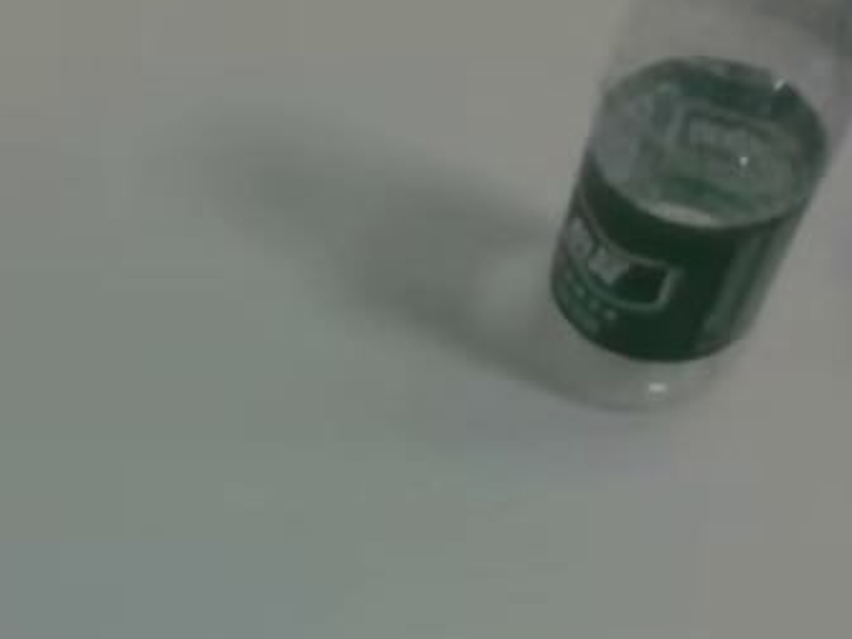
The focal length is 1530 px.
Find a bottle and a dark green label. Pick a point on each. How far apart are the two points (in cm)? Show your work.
Bottle: at (749, 34), depth ~ 32.7 cm
Dark green label: at (706, 161), depth ~ 34.3 cm
Offset in the image plane ~ 2.3 cm
Depth offset = 34.3 - 32.7 = 1.6 cm
Straight-line distance = sqrt(offset in the image plane**2 + depth offset**2) = sqrt(2.3**2 + 1.6**2) = 2.8 cm
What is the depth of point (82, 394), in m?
0.420
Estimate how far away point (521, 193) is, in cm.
47.2
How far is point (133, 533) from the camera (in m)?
0.393
